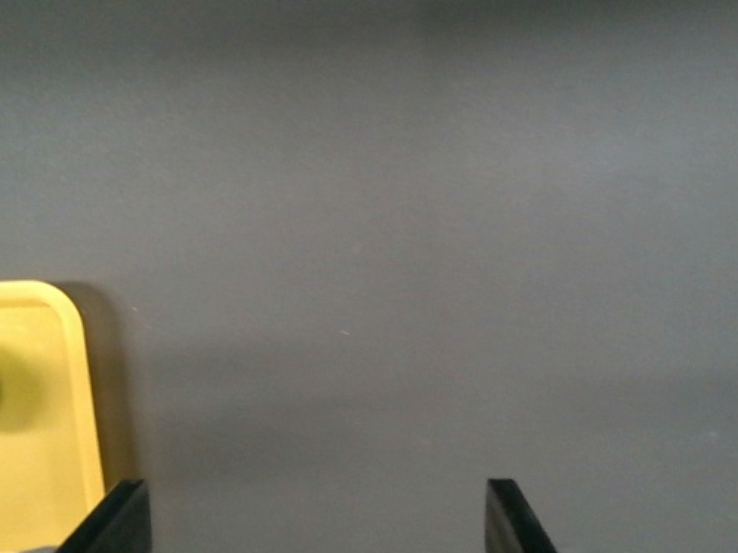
Operator: How far does the camera sit from the point at 513,263?
Robot: Its depth is about 43.1 cm.
Operator: How far does the camera sit from the point at 39,466?
Robot: Its depth is about 45.8 cm.
Operator: How far does the camera sit from the point at 358,272?
Robot: Its depth is about 43.4 cm.
Operator: How far does the camera sit from the point at 688,157?
Robot: Its depth is about 41.9 cm.
Operator: How far does the camera sit from the point at 657,229?
Robot: Its depth is about 42.6 cm.
Operator: How far does the camera sit from the point at 540,39?
Robot: Its depth is about 41.1 cm.
